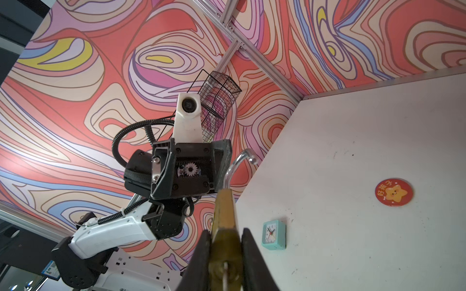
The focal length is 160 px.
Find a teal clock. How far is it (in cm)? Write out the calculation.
Location: (274, 229)
Edge pixels: (262, 234), (285, 235)
Size in pixels = √((285 − 262)² + (235 − 234)²) = 23 px
True size ≈ 6.4 cm
Depth = focal length × true size ÷ size in pixels = 160 × 6.4 ÷ 23 = 44.5 cm
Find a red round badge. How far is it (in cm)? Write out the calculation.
Location: (394, 191)
Edge pixels: (394, 178), (394, 206)
Size in pixels = 206 − 178 = 28 px
True size ≈ 4.8 cm
Depth = focal length × true size ÷ size in pixels = 160 × 4.8 ÷ 28 = 27.4 cm
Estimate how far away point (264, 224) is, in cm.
47.8
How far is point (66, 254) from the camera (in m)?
0.316
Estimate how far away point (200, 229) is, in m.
0.787
